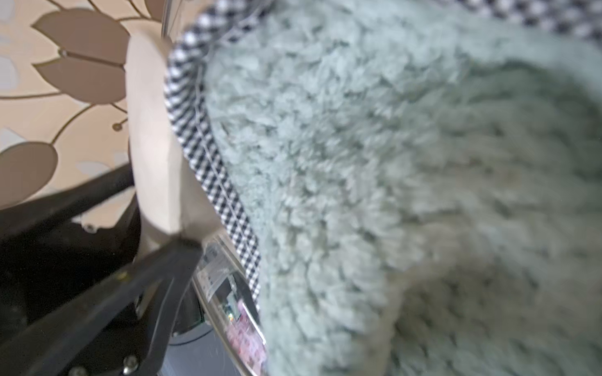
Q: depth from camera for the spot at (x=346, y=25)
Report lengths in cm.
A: About 5.7 centimeters
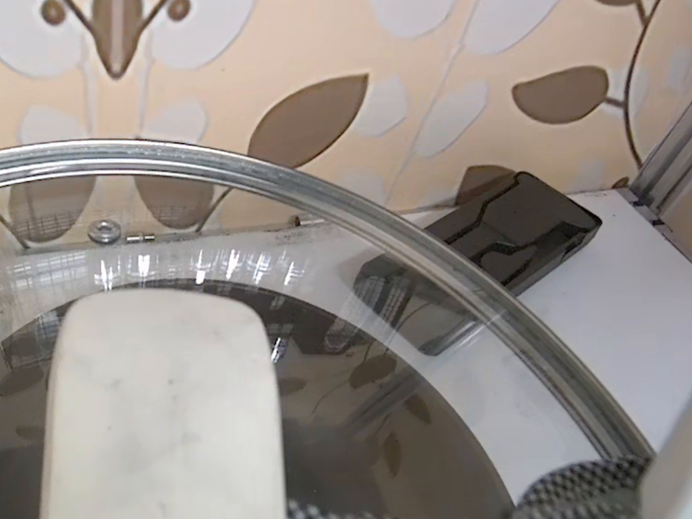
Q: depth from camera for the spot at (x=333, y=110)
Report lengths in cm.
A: About 57.6 centimeters
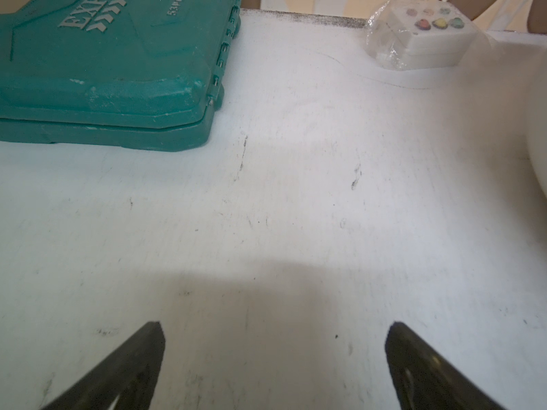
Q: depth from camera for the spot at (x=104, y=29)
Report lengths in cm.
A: About 17.5 centimeters
